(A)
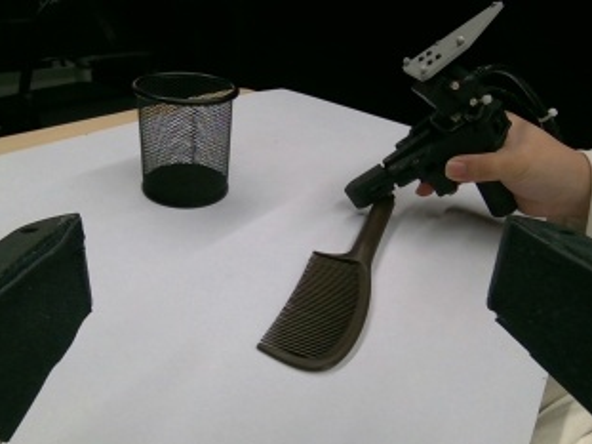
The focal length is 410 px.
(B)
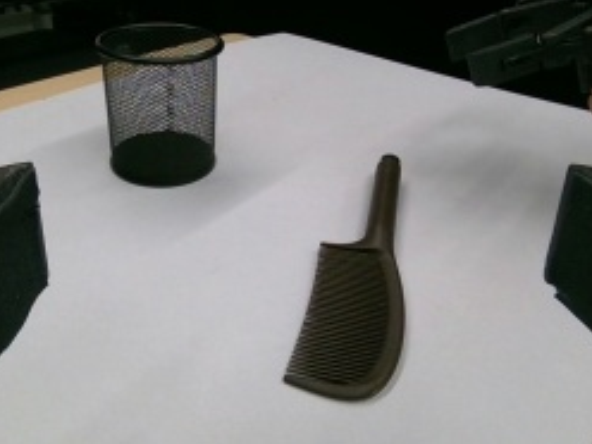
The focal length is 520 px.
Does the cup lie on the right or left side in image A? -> left
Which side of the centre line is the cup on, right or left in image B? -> left
